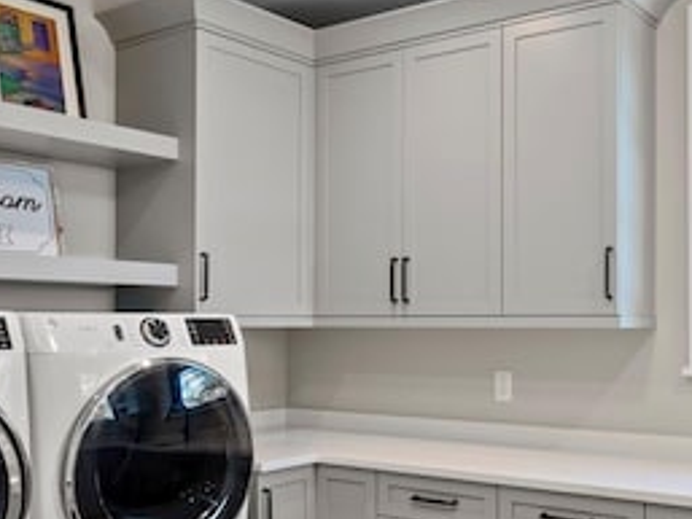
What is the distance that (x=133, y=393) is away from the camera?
8.72 feet

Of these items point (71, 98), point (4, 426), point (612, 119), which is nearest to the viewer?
point (4, 426)

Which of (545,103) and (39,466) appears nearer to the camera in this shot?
(39,466)

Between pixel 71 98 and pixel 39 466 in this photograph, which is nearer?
pixel 39 466

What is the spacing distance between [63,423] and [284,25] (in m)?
1.80

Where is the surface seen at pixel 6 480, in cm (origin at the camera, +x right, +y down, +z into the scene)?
(-80, 54, 240)

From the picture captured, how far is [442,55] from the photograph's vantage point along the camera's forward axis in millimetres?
3374

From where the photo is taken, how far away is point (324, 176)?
3.75 meters

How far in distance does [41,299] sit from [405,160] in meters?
1.34

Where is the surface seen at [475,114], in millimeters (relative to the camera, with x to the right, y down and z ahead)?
(457, -507, 3283)

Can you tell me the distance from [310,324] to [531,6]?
4.76 ft

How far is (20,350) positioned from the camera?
249 cm

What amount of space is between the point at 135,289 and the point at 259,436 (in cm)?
80

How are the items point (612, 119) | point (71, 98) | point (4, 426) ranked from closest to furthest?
point (4, 426) → point (612, 119) → point (71, 98)

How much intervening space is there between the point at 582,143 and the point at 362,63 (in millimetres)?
998

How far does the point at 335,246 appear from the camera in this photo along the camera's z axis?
370cm

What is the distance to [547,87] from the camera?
3.10m

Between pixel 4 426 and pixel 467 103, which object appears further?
pixel 467 103

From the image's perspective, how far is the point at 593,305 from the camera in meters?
2.96

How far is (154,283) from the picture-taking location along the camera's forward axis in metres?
3.35

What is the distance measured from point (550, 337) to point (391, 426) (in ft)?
2.61

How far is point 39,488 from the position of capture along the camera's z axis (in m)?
2.49

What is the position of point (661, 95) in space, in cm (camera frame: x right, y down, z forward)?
(107, -56, 310)
